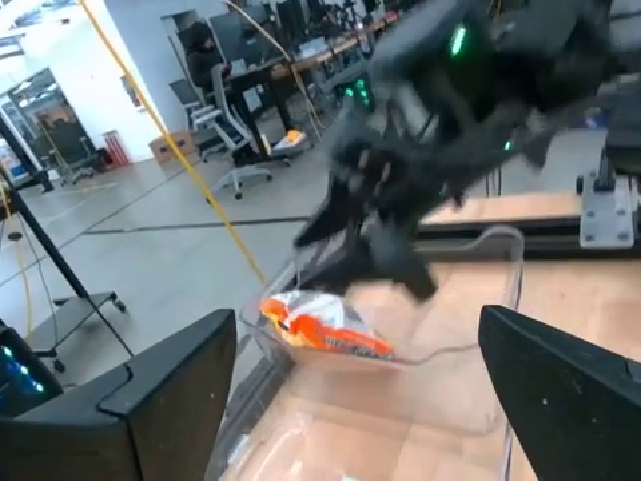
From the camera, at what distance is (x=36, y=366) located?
2.010 m

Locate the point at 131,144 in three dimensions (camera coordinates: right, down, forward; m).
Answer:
(-2.851, -1.439, 6.473)

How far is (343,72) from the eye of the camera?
504.5cm

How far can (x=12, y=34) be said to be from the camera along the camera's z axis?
5.405m

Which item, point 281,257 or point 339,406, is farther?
point 281,257

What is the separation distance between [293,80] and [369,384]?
4574 millimetres

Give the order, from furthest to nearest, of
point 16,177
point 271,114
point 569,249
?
point 271,114
point 16,177
point 569,249

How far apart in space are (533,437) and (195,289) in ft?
9.105

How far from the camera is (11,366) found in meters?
1.924

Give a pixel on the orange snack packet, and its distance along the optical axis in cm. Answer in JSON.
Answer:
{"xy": [325, 329], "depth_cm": 40.0}

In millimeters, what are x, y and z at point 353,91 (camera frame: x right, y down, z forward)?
(370, -1691, 4932)

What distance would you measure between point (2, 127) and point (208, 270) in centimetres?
138.5

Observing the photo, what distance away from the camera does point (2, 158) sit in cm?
228.9

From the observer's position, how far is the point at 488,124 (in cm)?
30.0

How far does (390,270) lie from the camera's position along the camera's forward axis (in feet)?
0.932

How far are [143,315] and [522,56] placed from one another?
106.01 inches

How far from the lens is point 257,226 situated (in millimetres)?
3307

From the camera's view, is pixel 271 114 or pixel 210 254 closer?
pixel 210 254
